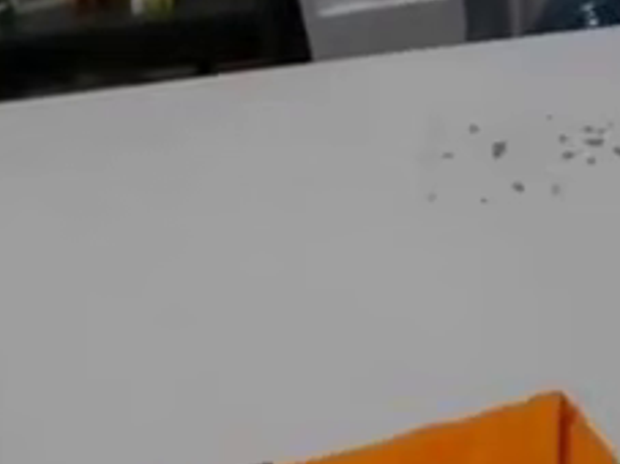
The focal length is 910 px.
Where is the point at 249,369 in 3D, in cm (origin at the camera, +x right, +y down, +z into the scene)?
(-2.6, 6.3, 41.7)

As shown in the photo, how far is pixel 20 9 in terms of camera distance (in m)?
2.005

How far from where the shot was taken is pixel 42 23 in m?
1.933

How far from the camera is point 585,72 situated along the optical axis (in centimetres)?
58.5

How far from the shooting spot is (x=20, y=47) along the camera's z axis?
1.904 meters

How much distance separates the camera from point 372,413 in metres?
0.376

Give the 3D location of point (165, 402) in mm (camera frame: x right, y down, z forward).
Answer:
(-64, 77, 412)

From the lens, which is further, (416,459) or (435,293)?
(435,293)

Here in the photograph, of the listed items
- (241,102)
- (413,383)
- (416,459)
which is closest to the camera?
(416,459)

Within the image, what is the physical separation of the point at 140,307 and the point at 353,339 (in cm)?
12.2

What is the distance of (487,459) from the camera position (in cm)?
34.2

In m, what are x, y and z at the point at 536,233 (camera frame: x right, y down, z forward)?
(0.116, 0.001, 0.454)

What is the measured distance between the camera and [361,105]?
0.612m

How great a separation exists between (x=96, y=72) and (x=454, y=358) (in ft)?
5.998

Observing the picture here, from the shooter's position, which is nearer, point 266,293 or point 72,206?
point 266,293

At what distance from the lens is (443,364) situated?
392 millimetres

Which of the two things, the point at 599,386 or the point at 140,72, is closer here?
the point at 599,386

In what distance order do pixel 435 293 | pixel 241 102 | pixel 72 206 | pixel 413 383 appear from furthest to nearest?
pixel 241 102 > pixel 72 206 > pixel 435 293 > pixel 413 383

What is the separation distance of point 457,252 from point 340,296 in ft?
0.210

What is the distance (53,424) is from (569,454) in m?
0.229

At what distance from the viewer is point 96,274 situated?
50.9 cm

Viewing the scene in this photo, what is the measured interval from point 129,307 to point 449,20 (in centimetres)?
130.7

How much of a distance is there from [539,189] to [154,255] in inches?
8.48
